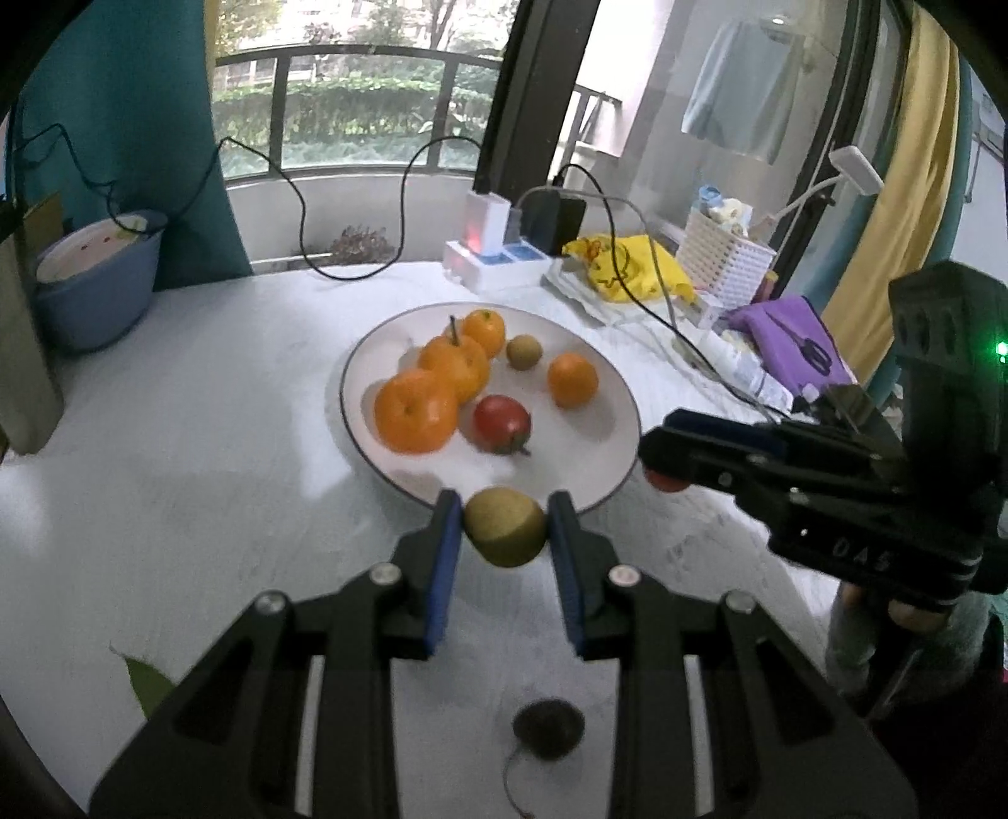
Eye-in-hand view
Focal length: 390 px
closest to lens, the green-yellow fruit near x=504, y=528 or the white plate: green-yellow fruit
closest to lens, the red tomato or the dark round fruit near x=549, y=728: dark round fruit
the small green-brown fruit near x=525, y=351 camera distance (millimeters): 264
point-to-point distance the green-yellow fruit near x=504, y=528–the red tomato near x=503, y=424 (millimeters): 96
